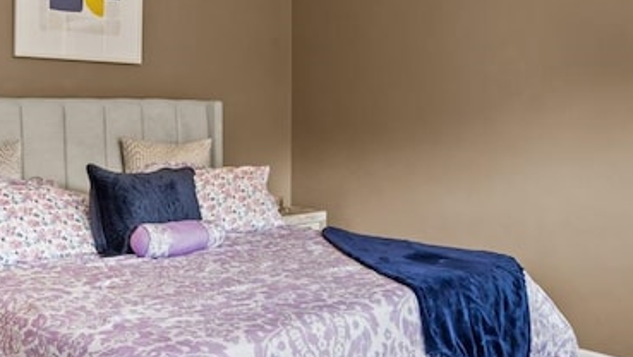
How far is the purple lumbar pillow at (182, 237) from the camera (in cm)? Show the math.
Endpoints: (129, 242), (223, 235)
Physical span: about 39.8 cm
Span in pixels = sqrt((223 - 129)^2 + (242 - 235)^2) = 94 px
Focal length: about 790 px
Distance = focal length * physical span / span in pixels = 790 * 39.8 / 94 = 334.5 cm
